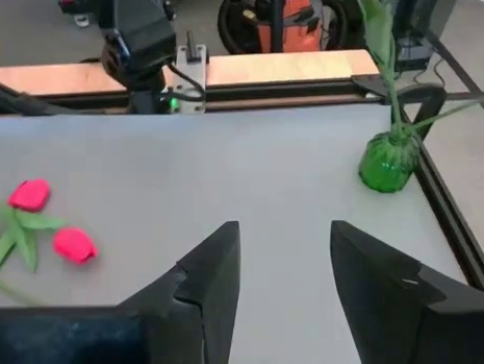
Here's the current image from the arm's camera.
The breadth of the green vase is about 6.2 cm.
